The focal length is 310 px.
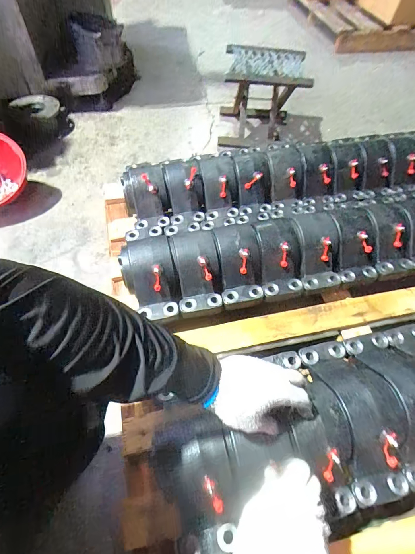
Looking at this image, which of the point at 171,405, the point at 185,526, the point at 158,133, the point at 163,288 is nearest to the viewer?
the point at 185,526

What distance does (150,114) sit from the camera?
1287mm

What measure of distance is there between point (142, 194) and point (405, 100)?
3.996 ft

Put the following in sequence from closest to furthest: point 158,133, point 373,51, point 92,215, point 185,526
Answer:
point 185,526 < point 92,215 < point 158,133 < point 373,51

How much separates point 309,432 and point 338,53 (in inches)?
63.84

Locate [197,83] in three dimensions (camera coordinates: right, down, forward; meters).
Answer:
(-0.042, -0.827, 1.336)

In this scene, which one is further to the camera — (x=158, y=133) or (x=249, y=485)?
(x=158, y=133)

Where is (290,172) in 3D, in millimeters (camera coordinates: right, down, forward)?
(196, -246, 736)

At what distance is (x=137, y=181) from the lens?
717 mm

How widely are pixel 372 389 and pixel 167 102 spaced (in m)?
1.349

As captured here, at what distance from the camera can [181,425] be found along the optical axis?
44.3 cm

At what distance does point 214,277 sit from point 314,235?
0.220m

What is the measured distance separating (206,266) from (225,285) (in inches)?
2.12

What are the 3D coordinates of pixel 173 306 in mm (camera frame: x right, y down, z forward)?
(-65, 56, 592)

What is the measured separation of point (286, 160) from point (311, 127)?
0.555 m

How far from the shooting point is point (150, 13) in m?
1.589

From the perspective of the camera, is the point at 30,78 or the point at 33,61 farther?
the point at 30,78

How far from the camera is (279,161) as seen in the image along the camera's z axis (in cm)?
74.1

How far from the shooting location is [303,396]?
15.30 inches

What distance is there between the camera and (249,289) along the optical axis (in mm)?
607

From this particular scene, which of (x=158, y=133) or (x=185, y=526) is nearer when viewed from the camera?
(x=185, y=526)

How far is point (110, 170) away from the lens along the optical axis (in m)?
1.085

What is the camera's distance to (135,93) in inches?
51.16
